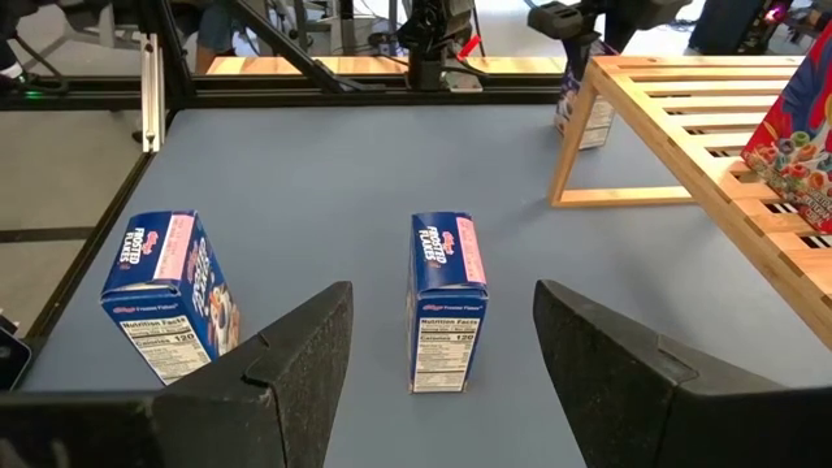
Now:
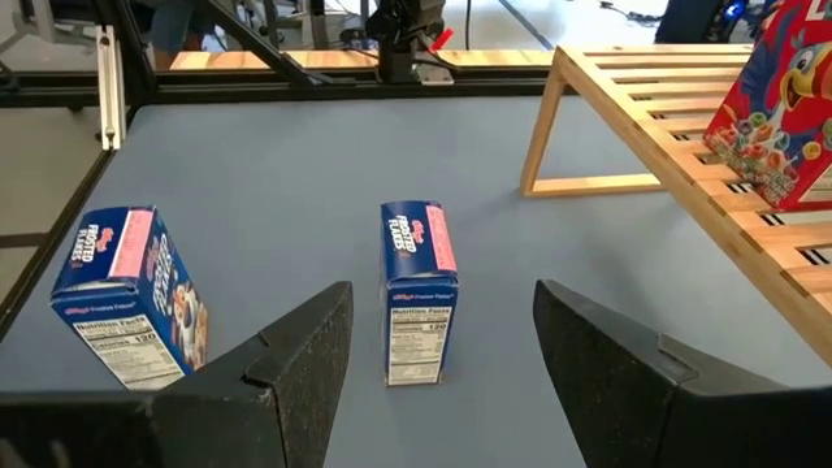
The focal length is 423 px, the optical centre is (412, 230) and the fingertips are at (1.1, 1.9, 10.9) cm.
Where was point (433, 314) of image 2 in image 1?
[461, 325]
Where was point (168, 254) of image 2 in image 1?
[206, 257]
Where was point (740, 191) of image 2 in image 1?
[779, 212]
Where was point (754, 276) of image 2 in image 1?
[792, 298]
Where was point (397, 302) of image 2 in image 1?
[426, 312]
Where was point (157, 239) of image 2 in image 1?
[197, 243]
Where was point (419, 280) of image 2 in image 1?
[448, 291]
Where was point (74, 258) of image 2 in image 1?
[122, 259]
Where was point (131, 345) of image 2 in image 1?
[171, 343]
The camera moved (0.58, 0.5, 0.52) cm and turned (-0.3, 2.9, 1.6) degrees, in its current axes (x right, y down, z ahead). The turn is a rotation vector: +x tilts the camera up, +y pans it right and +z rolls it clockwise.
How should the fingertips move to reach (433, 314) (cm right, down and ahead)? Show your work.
Match in image 1: (461, 325)
Lens distortion: small
Corrected for the turn = (461, 325) rotated by (0.3, -2.9, -1.6) degrees = (442, 321)
Parallax in x = 442 - 433 = 9 px, too small to triangulate
Estimated depth: about 25.5 cm
Right of the camera = (x - centre x) * depth / focal length = (433 - 412) * 25.5 / 423 = 1.3 cm
Down from the camera = (y - centre y) * depth / focal length = (314 - 230) * 25.5 / 423 = 5.1 cm
From the fingertips = (right, down, depth) - fingertips = (1.3, 5.1, 25.5) - (1.1, 1.9, 10.9) = (0.2, 3.2, 14.6) cm
Between the fingers? no
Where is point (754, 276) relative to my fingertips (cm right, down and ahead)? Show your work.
Match in image 1: (792, 298)
Lens distortion: small
Corrected for the turn = (792, 298) rotated by (0.3, -2.9, -1.6) degrees = (756, 283)
Parallax in y = 283 - 276 = 7 px, too small to triangulate
Estimated depth: about 20.7 cm
Right of the camera: about 17.0 cm
Down from the camera: about 2.3 cm
From the fingertips = (right, down, depth) - fingertips = (17.0, 2.3, 20.7) - (1.1, 1.9, 10.9) = (15.9, 0.4, 9.8) cm
Between the fingers? no
